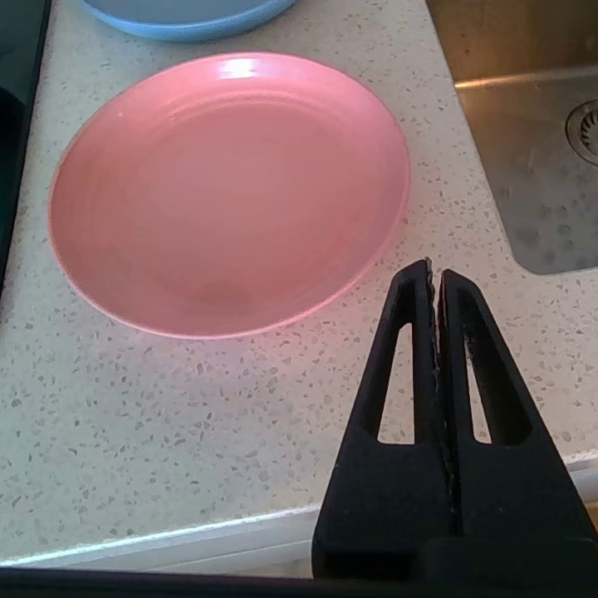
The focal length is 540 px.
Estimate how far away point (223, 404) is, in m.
0.279
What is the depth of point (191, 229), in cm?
33.0
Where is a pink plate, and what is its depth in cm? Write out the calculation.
Position in the image: (231, 192)
Opposite edges: (50, 195), (408, 195)
Span in pixels = 408 - 50 = 358 px
Physical span ≈ 20.7 cm
Distance = focal length · physical span / span in pixels = 540 · 20.7 / 358 = 31.2 cm
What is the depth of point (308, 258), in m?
0.309
